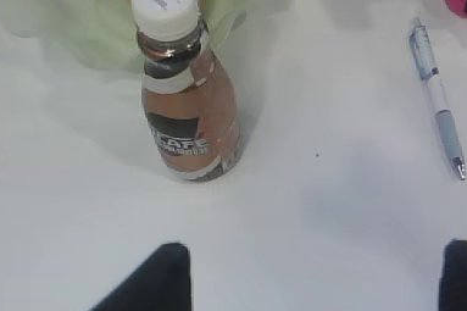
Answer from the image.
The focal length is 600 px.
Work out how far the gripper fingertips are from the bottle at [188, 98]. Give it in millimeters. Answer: Roughly 237mm
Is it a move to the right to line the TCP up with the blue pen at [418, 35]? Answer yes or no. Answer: Yes
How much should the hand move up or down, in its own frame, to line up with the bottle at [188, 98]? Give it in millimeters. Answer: Down 35mm
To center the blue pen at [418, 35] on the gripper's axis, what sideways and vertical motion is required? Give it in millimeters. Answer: Right 88mm, down 34mm
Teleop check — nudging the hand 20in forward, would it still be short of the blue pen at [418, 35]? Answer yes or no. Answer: No
